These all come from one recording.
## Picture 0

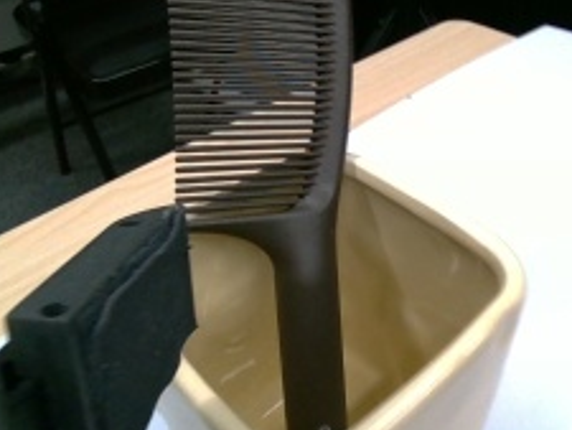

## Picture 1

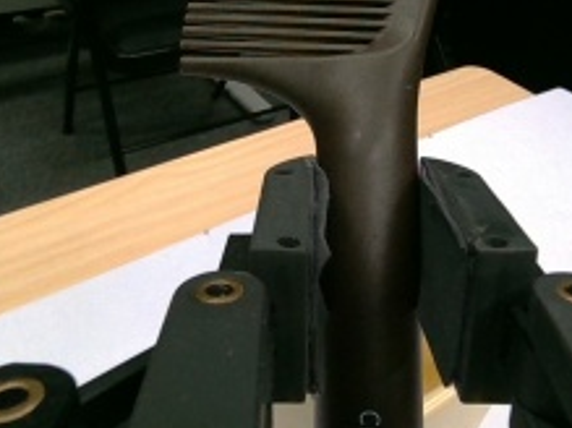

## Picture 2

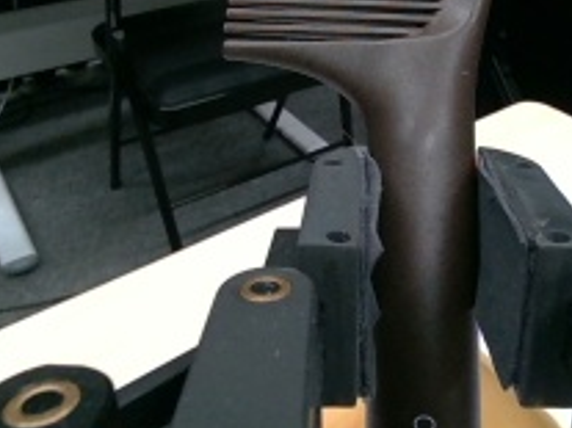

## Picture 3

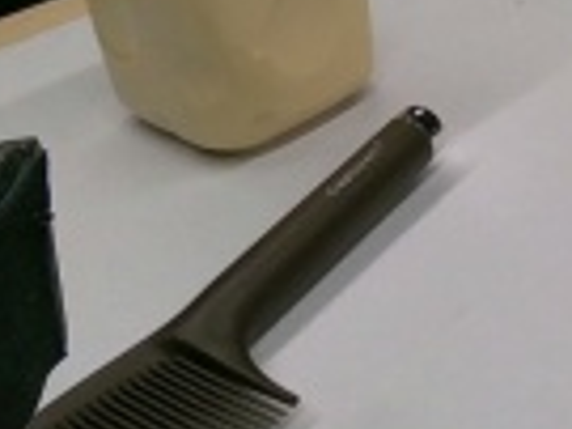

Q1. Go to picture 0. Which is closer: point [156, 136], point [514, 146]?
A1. point [514, 146]

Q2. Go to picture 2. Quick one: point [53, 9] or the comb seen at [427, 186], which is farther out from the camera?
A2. point [53, 9]

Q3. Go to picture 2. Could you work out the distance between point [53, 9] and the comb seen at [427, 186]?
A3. 1.619 m

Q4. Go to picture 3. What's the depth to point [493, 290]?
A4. 0.249 m

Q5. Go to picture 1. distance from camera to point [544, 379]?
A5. 0.068 m

